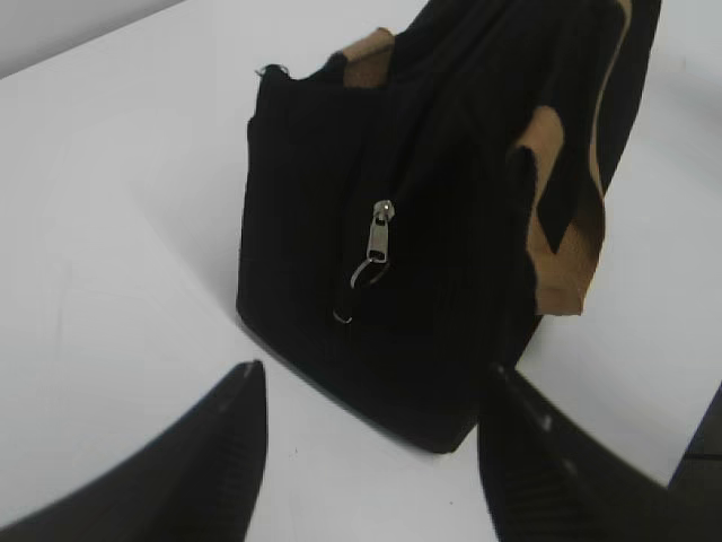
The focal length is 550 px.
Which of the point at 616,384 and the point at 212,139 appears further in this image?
the point at 212,139

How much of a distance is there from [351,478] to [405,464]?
1.16 inches

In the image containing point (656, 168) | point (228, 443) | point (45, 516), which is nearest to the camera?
point (45, 516)

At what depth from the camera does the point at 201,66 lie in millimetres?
462

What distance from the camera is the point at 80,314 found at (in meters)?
0.336

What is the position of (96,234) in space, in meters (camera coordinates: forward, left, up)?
(0.367, 0.176, 0.014)

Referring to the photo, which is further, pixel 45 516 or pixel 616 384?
pixel 616 384

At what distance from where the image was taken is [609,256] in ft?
1.237

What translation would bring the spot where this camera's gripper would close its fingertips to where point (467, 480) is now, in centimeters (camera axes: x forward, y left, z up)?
(17.2, -5.2, -8.6)

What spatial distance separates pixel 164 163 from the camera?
0.404 meters

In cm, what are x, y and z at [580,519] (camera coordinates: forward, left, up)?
(6.8, -2.6, -3.2)

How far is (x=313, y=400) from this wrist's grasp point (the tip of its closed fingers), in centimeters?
20.2

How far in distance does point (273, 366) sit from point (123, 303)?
10.2 centimetres

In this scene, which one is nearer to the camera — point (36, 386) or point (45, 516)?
point (45, 516)

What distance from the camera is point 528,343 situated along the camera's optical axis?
1.090 ft

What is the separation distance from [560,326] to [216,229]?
23.2 centimetres

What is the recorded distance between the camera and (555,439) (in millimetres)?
86

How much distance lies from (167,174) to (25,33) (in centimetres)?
20.5

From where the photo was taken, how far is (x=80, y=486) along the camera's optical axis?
28.5cm

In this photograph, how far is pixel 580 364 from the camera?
1.089 ft

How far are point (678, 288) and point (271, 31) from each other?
38.0 centimetres

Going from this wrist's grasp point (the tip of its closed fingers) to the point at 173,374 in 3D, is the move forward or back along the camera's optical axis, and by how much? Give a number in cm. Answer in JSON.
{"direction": "forward", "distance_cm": 19.7}

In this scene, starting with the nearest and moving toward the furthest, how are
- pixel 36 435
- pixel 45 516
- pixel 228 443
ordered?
pixel 45 516, pixel 228 443, pixel 36 435

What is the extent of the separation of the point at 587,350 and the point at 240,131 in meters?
0.289

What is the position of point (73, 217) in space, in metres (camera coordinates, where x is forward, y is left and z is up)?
(0.374, 0.195, 0.025)

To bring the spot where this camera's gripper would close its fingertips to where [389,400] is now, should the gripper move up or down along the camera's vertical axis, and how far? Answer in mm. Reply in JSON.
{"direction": "down", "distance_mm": 44}

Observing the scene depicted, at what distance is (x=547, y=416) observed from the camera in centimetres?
9.4
